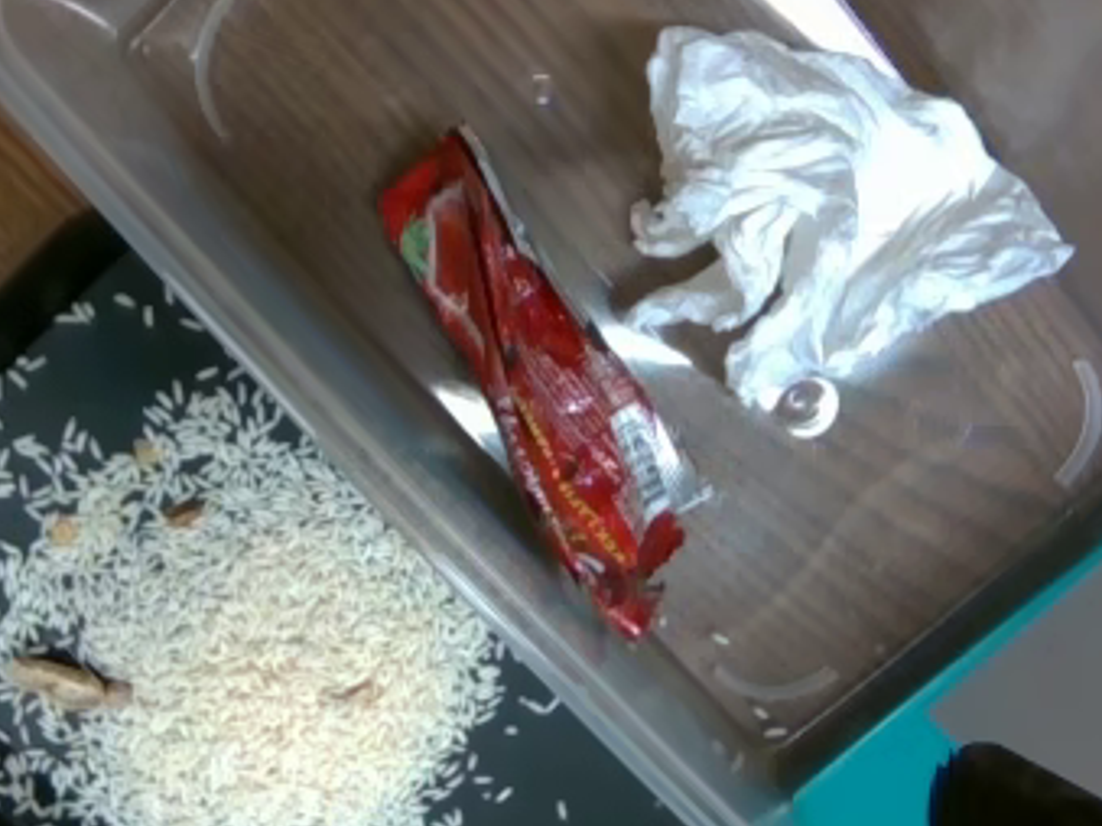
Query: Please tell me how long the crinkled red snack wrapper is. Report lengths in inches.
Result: 5.1 inches
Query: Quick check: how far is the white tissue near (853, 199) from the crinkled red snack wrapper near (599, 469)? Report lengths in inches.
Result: 3.7 inches
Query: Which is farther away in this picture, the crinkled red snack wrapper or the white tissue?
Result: the crinkled red snack wrapper
